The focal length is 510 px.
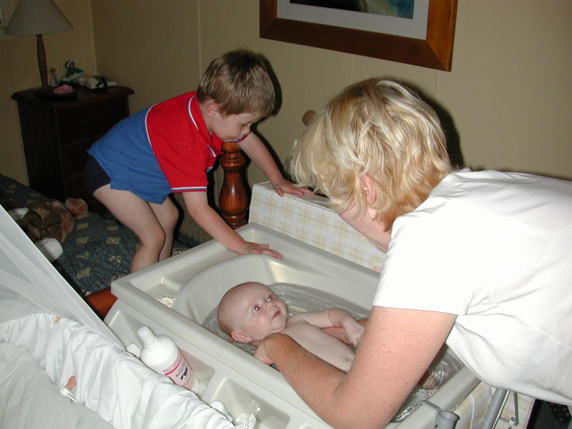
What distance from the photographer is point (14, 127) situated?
3.05 meters

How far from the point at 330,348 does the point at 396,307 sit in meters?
0.50

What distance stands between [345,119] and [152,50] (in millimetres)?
2386

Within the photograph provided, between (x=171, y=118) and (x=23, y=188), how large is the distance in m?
1.30

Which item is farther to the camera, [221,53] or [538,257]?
[221,53]

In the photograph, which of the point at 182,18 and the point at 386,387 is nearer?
the point at 386,387

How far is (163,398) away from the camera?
32.7 inches

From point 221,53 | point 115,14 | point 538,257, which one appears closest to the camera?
point 538,257

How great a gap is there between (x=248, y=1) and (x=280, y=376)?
1940 millimetres

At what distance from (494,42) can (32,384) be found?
1.60 metres

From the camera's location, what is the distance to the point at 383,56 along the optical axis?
1.92 m

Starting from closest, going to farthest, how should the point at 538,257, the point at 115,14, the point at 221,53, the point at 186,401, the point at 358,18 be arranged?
the point at 538,257, the point at 186,401, the point at 358,18, the point at 221,53, the point at 115,14

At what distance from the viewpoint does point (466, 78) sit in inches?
69.0

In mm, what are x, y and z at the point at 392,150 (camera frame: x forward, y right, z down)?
(775, 162, -97)

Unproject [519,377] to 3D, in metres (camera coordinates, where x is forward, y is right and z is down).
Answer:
(0.76, 0.35, 0.24)

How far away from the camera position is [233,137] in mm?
1558

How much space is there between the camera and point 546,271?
2.24ft

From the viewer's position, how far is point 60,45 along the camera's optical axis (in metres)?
3.10

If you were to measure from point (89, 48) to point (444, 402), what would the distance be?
313 centimetres

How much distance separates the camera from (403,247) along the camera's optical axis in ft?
2.25

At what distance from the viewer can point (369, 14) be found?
191cm

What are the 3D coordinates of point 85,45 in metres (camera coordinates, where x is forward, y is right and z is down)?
(3.21, -1.26, -1.06)

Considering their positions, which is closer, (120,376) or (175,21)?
(120,376)
